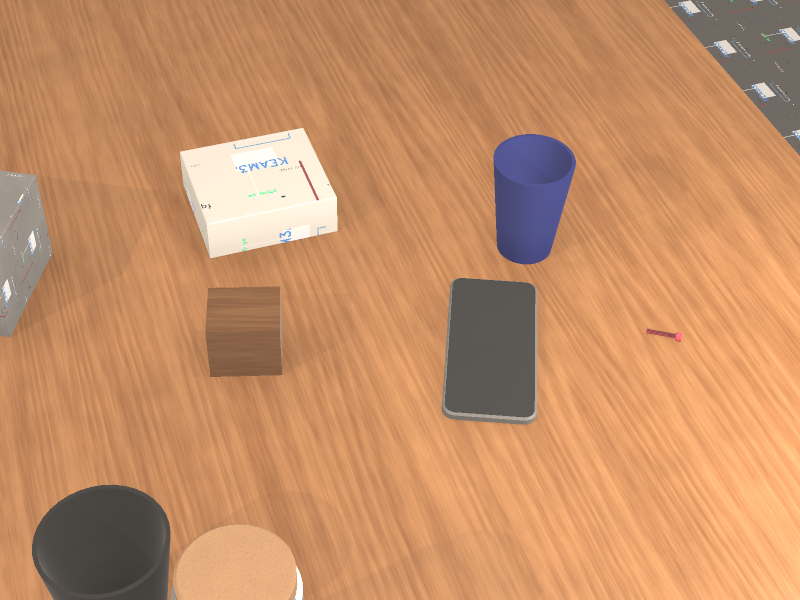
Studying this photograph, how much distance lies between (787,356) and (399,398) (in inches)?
12.64

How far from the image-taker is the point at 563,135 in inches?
50.91

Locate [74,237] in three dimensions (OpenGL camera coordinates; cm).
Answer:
(-28.5, 5.5, -117.4)

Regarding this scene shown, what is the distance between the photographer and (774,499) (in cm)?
99.3

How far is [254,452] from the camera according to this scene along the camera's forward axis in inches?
39.83

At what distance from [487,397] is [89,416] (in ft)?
1.009

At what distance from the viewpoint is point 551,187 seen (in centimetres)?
109.2

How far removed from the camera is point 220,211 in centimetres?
114.3

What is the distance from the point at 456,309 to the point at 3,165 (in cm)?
45.3

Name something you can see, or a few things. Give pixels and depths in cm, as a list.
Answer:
- phone (491, 352): 107.9 cm
- block (244, 331): 102.9 cm

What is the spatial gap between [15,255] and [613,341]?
1.606ft

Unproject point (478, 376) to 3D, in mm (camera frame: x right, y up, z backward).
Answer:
(62, -60, -1060)

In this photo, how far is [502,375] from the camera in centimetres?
106.2

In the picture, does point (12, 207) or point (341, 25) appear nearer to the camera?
point (12, 207)

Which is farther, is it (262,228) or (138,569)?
(262,228)

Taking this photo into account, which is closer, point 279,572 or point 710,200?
point 279,572

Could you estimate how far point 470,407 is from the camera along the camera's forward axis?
1.038m

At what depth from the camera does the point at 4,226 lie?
41.41 inches
